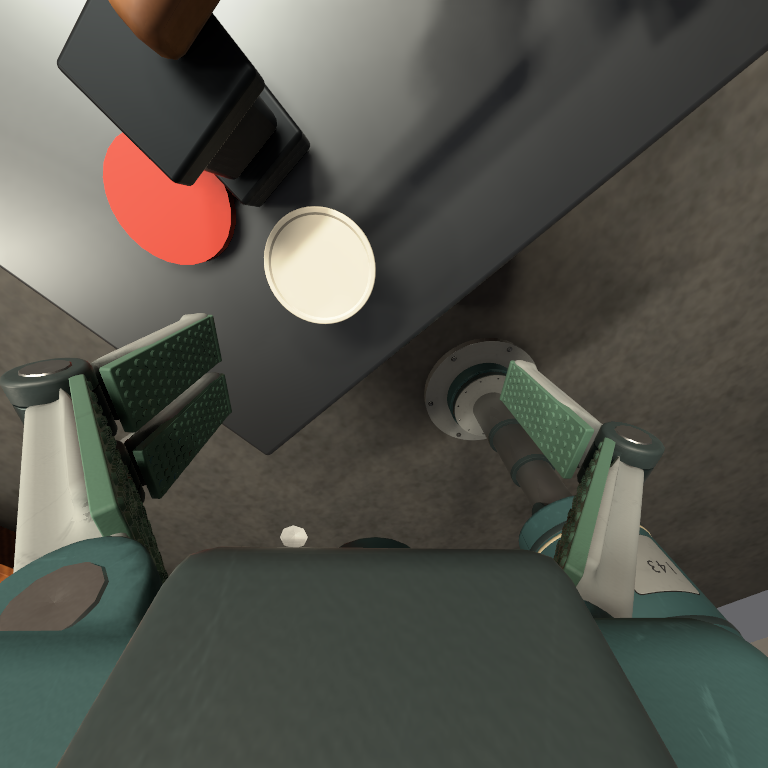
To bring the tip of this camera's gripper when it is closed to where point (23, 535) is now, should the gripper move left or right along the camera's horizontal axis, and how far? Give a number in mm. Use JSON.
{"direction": "left", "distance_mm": 54}

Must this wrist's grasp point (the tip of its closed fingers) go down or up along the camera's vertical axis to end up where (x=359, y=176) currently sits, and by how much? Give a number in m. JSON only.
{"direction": "up", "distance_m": 0.226}

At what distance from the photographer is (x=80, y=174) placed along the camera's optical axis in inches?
12.81

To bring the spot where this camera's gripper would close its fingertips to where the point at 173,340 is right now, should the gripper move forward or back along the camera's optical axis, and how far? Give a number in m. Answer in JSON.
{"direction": "back", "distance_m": 0.049}

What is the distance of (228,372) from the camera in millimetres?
440

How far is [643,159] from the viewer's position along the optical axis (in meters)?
1.087

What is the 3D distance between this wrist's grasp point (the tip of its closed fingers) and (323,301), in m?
0.181

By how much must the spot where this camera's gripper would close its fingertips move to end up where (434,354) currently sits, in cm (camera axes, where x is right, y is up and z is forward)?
(24.8, 13.3, 123.8)

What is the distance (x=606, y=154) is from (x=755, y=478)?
2.743m

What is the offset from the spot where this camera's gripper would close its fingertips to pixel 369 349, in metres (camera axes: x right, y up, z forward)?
(-0.012, 0.044, 0.256)

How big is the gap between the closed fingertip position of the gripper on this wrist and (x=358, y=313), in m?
0.250

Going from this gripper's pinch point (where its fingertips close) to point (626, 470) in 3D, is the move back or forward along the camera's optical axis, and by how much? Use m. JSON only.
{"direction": "back", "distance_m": 0.071}

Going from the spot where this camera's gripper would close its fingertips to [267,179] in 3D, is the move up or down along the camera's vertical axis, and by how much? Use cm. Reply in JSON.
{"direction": "up", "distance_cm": 19.6}

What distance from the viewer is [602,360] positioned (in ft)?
4.793

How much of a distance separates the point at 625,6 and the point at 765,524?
3347mm

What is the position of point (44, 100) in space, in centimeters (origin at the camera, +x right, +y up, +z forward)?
(-33.7, 28.1, 29.7)

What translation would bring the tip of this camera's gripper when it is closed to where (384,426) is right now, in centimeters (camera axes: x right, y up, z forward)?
(1.2, -23.2, 142.0)

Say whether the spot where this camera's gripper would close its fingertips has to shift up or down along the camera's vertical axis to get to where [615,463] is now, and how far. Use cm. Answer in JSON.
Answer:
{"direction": "down", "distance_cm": 3.2}

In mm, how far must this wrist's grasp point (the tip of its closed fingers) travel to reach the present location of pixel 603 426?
114

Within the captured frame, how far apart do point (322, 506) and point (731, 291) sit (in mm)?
2312
